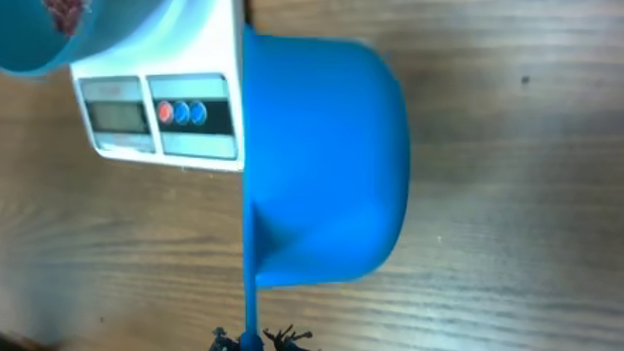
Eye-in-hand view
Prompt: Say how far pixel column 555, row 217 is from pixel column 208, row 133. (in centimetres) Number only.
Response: 20.0

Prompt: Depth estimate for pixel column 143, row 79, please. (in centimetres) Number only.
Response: 30.1

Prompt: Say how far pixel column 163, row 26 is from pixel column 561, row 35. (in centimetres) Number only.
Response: 20.2

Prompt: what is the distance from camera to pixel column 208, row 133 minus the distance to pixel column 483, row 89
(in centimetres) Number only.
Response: 6.3

